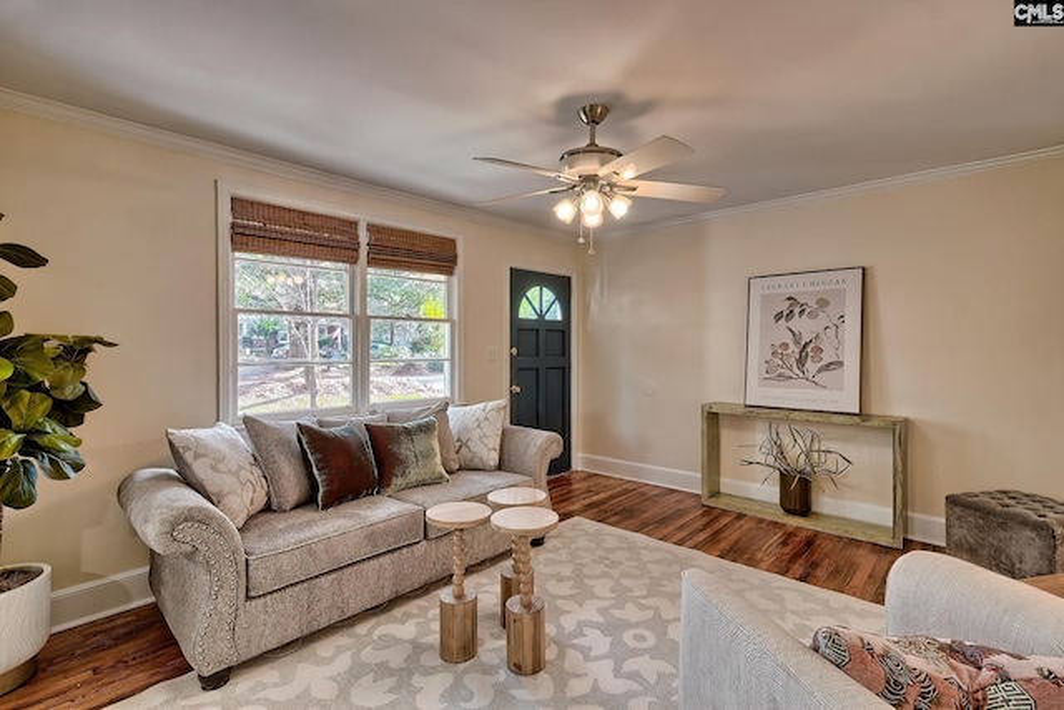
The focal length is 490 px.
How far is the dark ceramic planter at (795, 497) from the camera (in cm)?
371.1
